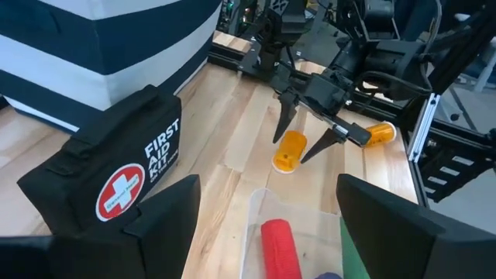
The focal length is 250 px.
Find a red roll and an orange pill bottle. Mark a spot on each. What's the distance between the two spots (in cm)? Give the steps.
Red roll: at (277, 240), depth ≈ 31.2 cm
Orange pill bottle: at (287, 157), depth ≈ 42.7 cm
Gap across the image ≈ 10.1 cm
Depth gap = 42.7 − 31.2 = 11.5 cm
Distance = √(gap across the image² + depth gap²) = √(10.1² + 11.5²) = 15.3 cm
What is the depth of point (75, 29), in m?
0.248
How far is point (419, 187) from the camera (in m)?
0.492
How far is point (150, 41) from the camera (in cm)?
31.7
